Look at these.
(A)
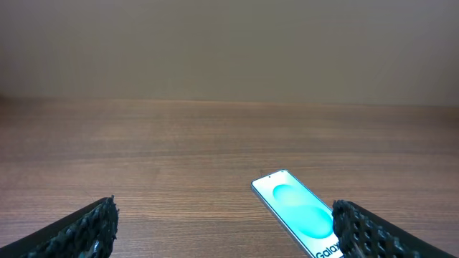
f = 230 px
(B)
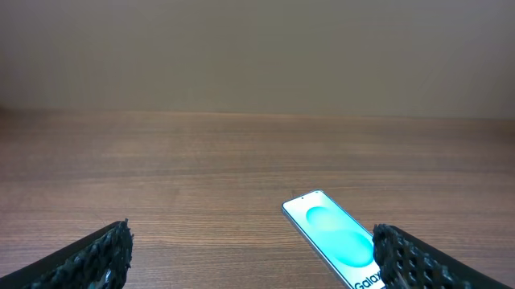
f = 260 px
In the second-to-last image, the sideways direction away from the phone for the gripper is left.
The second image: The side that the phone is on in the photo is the right.
